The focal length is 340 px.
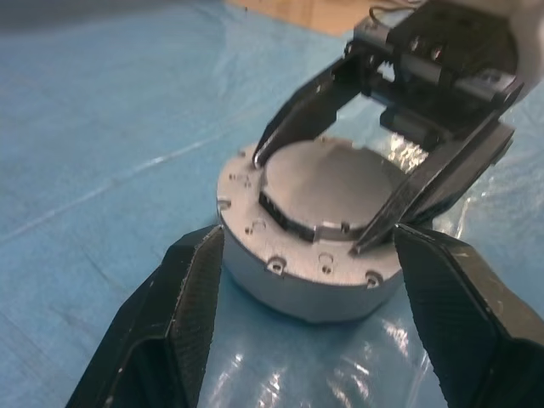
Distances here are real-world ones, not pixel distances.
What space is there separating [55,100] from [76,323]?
203 millimetres

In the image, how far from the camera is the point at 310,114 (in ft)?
0.555

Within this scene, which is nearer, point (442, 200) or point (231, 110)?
point (442, 200)

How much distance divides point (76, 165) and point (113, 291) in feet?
0.332

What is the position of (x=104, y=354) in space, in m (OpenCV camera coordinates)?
(-0.030, 0.026, 0.059)

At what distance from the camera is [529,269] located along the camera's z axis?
0.598ft

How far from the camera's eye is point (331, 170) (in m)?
0.154

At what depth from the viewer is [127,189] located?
193 millimetres

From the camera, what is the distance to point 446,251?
77 millimetres

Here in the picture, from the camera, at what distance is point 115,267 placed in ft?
0.503

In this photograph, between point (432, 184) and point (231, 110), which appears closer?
point (432, 184)

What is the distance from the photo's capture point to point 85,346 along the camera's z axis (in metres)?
0.126

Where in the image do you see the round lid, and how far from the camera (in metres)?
[331,182], 0.148 metres

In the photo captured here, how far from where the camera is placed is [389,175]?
5.99 inches

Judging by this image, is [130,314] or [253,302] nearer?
[130,314]

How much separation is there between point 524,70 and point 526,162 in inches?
6.65

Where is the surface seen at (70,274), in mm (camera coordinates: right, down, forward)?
(-91, 30, 148)

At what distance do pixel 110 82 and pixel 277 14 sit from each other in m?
0.357
